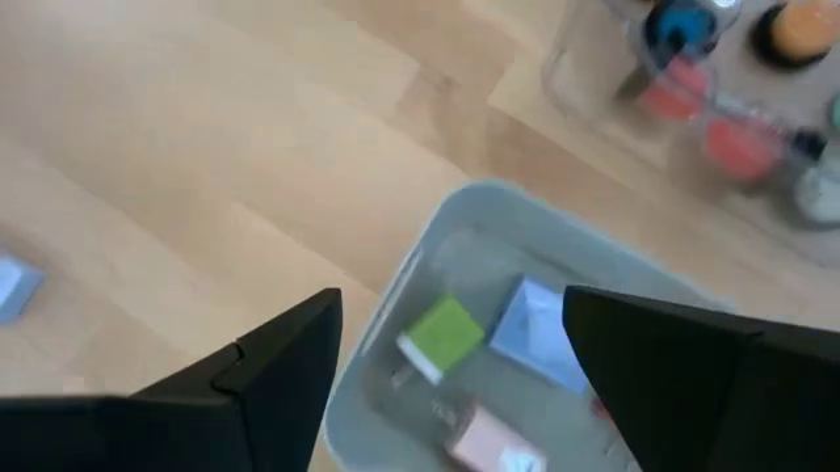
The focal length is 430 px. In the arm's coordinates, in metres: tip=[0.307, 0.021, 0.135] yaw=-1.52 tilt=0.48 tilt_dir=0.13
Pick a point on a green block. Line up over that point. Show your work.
Green block: pixel (441, 333)
Where the gripper would land: (446, 296)
Gap right in the image ≈ -0.002 m
Gap up in the image ≈ -0.019 m
Image right, in the arm's axes = (cos(yaw), sin(yaw)) = (cos(-1.52), sin(-1.52)) = (0.051, -0.999)
Image up, in the arm's axes = (-sin(yaw), cos(yaw)) = (0.999, 0.051)
Move = gap right · image right + gap up · image up = -0.002 · (0.051, -0.999) + (-0.019) · (0.999, 0.051) = (-0.019, 0.001) m
Goal = tip + move = (0.307, 0.021) + (-0.019, 0.001) = (0.288, 0.022) m
Length of the move = √((-0.019)² + 0.001²) = 0.019 m
Lined up to begin with (within 0.02 m)? 0.019 < 0.02, so yes
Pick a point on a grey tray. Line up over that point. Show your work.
Grey tray: pixel (420, 281)
Where the gripper would land: (446, 296)
Gap right in the image ≈ -0.015 m
Gap up in the image ≈ 0.009 m
Image right, in the arm's axes = (cos(yaw), sin(yaw)) = (cos(-1.52), sin(-1.52)) = (0.051, -0.999)
Image up, in the arm's axes = (-sin(yaw), cos(yaw)) = (0.999, 0.051)
Move = gap right · image right + gap up · image up = -0.015 · (0.051, -0.999) + 0.009 · (0.999, 0.051) = (0.008, 0.015) m
Goal = tip + move = (0.307, 0.021) + (0.008, 0.015) = (0.315, 0.036) m
Length of the move = √(0.008² + 0.015²) = 0.017 m
Lined up to begin with (within 0.02 m)? 0.017 < 0.02, so yes
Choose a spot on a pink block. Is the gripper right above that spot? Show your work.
Pink block: pixel (495, 442)
Where the gripper would land: (446, 296)
Gap right in the image ≈ 0.024 m
Gap up in the image ≈ -0.069 m
Image right, in the arm's axes = (cos(yaw), sin(yaw)) = (cos(-1.52), sin(-1.52)) = (0.051, -0.999)
Image up, in the arm's axes = (-sin(yaw), cos(yaw)) = (0.999, 0.051)
Move = gap right · image right + gap up · image up = 0.024 · (0.051, -0.999) + (-0.069) · (0.999, 0.051) = (-0.068, -0.027) m
Goal = tip + move = (0.307, 0.021) + (-0.068, -0.027) = (0.239, -0.006) m
Length of the move = √((-0.068)² + (-0.027)²) = 0.073 m
Lined up (within 0.02 m)? 0.073 ≥ 0.02, so no
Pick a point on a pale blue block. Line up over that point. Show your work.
Pale blue block: pixel (532, 331)
Where the gripper would land: (446, 296)
Gap right in the image ≈ 0.047 m
Gap up in the image ≈ -0.018 m
Image right, in the arm's axes = (cos(yaw), sin(yaw)) = (cos(-1.52), sin(-1.52)) = (0.051, -0.999)
Image up, in the arm's axes = (-sin(yaw), cos(yaw)) = (0.999, 0.051)
Move = gap right · image right + gap up · image up = 0.047 · (0.051, -0.999) + (-0.018) · (0.999, 0.051) = (-0.016, -0.048) m
Goal = tip + move = (0.307, 0.021) + (-0.016, -0.048) = (0.291, -0.027) m
Length of the move = √((-0.016)² + (-0.048)²) = 0.051 m
Lined up to begin with (within 0.02 m)? 0.051 ≥ 0.02, so no
